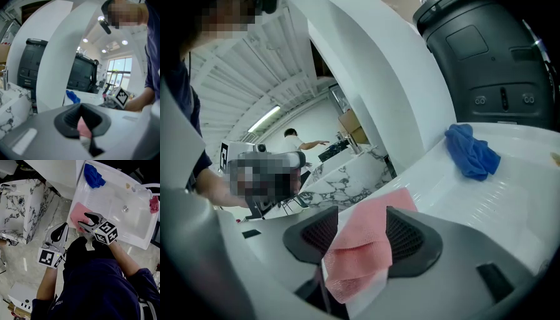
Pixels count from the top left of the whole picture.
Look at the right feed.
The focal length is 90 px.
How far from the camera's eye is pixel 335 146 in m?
1.25

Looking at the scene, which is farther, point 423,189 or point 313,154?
point 313,154

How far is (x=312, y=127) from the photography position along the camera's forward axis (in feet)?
9.97

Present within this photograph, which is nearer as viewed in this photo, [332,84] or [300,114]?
[332,84]

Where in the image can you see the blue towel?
(471, 153)

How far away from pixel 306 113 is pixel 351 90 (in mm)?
2825

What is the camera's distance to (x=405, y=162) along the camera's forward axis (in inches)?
12.97

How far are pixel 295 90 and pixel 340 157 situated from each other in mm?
2956

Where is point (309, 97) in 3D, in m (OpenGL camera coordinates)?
(-1.841, 2.335, -2.737)

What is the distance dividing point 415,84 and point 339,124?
1188mm

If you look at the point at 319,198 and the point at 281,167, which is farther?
the point at 319,198

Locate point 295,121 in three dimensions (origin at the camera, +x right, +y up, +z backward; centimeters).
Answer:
(-236.0, 150.3, -286.0)

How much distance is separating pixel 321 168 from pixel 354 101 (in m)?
0.83

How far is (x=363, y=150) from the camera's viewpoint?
0.58 m

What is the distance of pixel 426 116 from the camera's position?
0.18 meters

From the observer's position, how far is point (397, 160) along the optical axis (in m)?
0.37

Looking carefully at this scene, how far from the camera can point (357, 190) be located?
0.45 meters

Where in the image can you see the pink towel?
(361, 245)

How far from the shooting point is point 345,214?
0.18 metres
